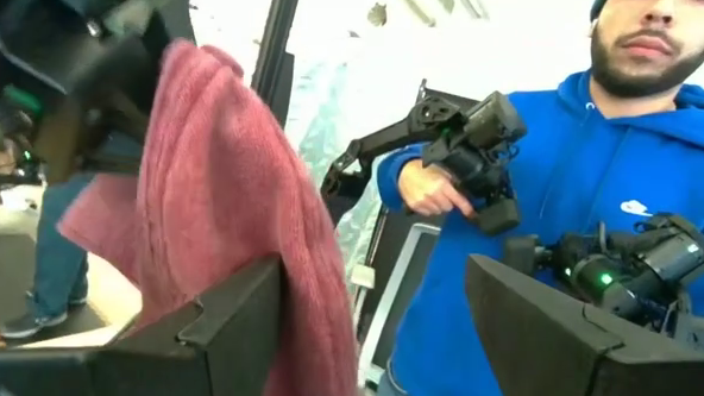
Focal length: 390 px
Report the depth value at the surface at x=621, y=73.
Answer: roughly 61.1 centimetres
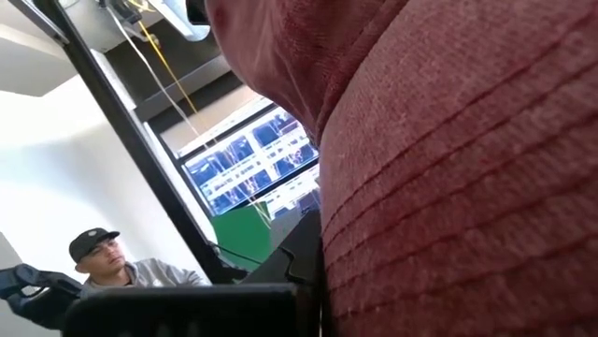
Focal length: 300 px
Report the depth value at the surface at x=7, y=193.
Answer: roughly 253.3 centimetres
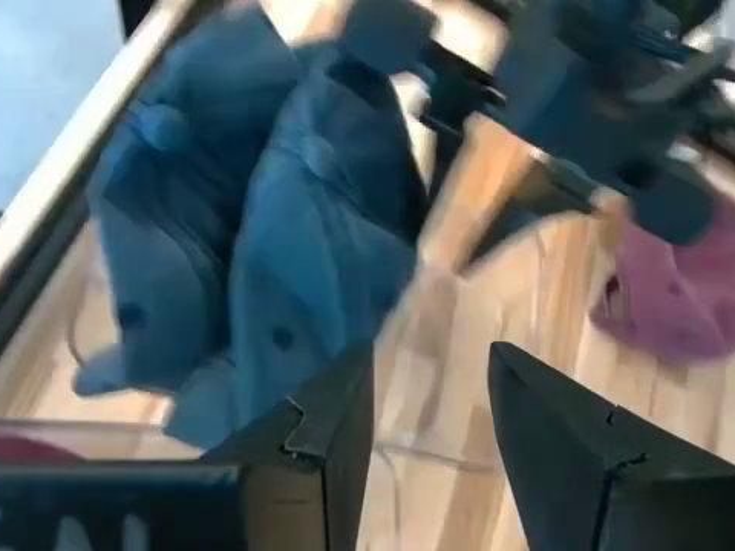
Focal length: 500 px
Report the depth value at the surface at x=42, y=366.
Answer: roughly 32.7 centimetres
